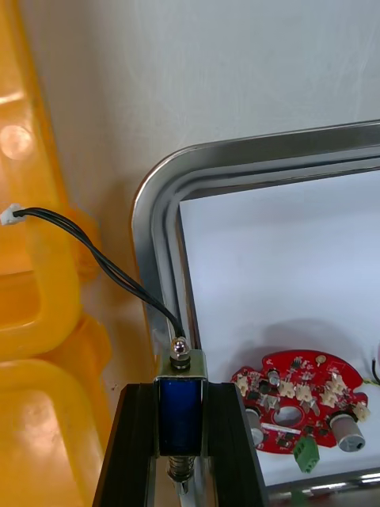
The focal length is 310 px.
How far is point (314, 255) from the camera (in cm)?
18.6
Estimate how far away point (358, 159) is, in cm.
16.4
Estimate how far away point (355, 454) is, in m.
0.220
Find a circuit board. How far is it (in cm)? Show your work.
Location: (314, 388)
Endpoints: (260, 416), (361, 378)
Apparent size = √((361 - 260)² + (416 - 378)²) = 108 px
True size ≈ 6.8 cm
Distance = focal length · true size / apparent size = 310 · 6.8 / 108 = 19.5 cm
